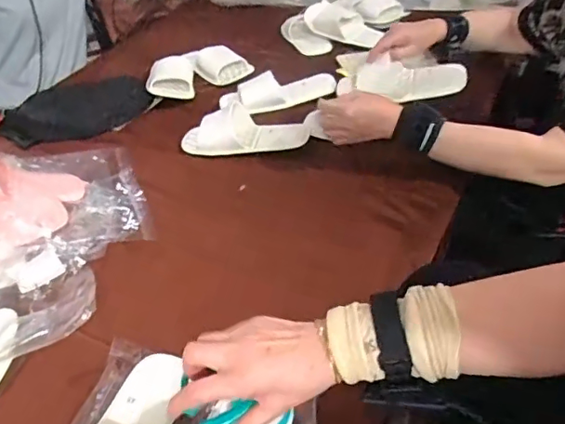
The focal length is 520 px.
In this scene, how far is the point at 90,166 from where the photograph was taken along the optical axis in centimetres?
90.7

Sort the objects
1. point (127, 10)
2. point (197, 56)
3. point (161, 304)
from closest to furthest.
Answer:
point (161, 304)
point (197, 56)
point (127, 10)

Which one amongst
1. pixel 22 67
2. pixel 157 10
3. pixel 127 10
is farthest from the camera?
pixel 127 10

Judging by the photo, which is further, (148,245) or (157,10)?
(157,10)

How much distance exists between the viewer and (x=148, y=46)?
1.384 m

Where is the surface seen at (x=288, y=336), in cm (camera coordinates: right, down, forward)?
(0.5, 10.6, 44.8)

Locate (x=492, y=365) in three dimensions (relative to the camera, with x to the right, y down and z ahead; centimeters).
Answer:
(16.4, 12.0, 40.9)

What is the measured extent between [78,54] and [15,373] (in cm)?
110.4

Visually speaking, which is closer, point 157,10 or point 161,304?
point 161,304

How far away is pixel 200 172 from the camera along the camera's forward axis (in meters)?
0.872

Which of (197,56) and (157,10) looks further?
(157,10)

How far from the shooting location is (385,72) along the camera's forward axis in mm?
975

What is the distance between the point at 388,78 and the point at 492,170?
0.959 ft

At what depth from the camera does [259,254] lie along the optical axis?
690mm

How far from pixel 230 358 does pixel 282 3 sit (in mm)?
1300

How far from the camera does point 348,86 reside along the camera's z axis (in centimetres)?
99.8

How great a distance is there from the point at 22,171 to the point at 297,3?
37.17 inches

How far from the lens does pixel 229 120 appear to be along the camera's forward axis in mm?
937

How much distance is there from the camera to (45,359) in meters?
0.615

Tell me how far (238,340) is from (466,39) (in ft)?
2.796

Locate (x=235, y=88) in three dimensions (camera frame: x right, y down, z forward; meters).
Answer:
(-0.098, -0.256, 1.088)

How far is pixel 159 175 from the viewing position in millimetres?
869

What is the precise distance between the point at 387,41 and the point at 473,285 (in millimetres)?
665
